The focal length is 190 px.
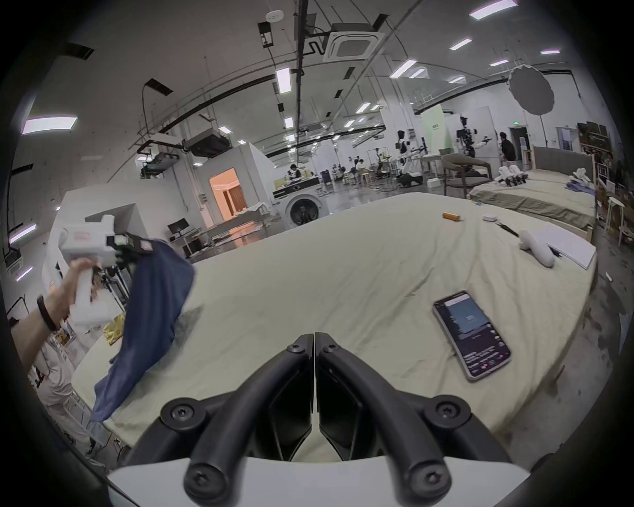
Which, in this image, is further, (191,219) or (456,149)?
(191,219)

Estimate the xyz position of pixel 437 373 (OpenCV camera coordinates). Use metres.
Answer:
(0.150, 0.148, 0.171)

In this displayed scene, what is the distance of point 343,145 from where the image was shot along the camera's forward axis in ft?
24.100

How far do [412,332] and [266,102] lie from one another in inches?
383.43

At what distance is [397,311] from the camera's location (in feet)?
0.965

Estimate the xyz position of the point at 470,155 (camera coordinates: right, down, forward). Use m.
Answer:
(3.223, -2.069, 2.726)

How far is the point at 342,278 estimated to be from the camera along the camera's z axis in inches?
17.77

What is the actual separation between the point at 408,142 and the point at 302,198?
3.749 metres

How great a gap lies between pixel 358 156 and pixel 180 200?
7353 mm

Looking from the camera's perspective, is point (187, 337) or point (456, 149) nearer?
point (187, 337)

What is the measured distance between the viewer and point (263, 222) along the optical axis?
2.376 m

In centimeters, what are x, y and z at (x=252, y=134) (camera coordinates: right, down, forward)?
(-304.4, -558.7, 729.7)

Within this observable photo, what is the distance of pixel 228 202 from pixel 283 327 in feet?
25.549

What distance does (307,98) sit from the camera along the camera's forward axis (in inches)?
269.96

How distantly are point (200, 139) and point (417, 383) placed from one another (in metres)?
6.681

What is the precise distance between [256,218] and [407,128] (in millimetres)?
6736

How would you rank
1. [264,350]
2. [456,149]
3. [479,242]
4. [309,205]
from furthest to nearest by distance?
[456,149]
[309,205]
[479,242]
[264,350]

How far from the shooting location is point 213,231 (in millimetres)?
2101

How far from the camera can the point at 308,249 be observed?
714 millimetres

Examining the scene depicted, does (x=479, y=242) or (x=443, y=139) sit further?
(x=443, y=139)

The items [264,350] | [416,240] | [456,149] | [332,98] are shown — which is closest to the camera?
[264,350]

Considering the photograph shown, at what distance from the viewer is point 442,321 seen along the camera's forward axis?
0.227 meters

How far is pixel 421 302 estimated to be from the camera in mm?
290
